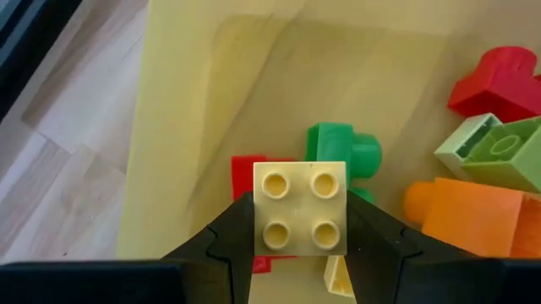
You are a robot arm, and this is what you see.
> Does a 20 millimetres opening suffice to grasp the cream block across its width? Reply YES or NO.
NO
